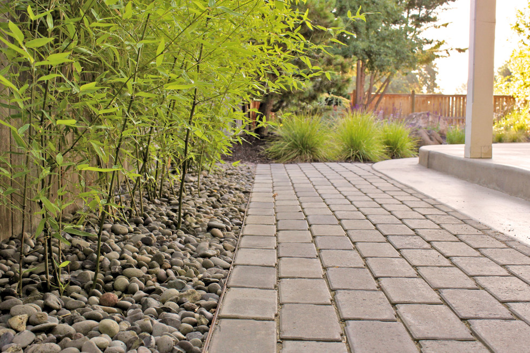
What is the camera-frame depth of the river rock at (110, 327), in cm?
144.3
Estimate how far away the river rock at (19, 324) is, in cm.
143.7
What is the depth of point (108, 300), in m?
1.688
